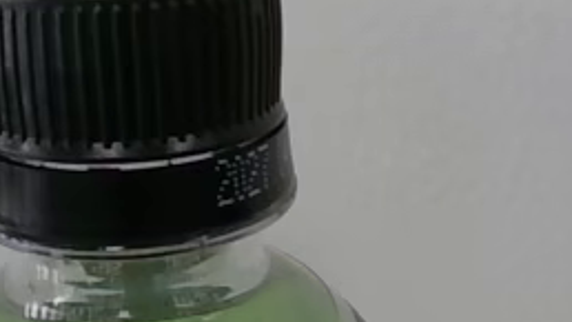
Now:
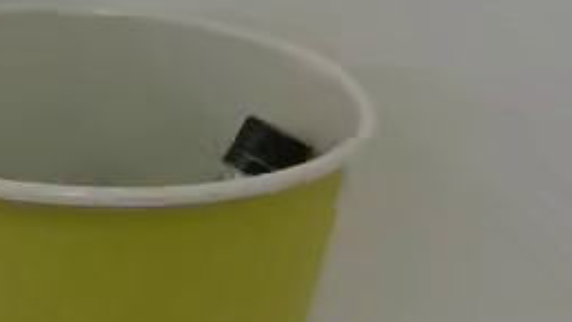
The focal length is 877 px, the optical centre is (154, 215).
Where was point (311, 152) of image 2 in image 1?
out of view
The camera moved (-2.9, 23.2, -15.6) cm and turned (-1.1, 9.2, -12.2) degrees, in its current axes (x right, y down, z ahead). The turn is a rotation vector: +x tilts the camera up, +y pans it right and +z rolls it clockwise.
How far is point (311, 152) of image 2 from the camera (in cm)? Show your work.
Same point in image 1: out of view, so can't triangulate
Depth by eye ≈ 35.0 cm
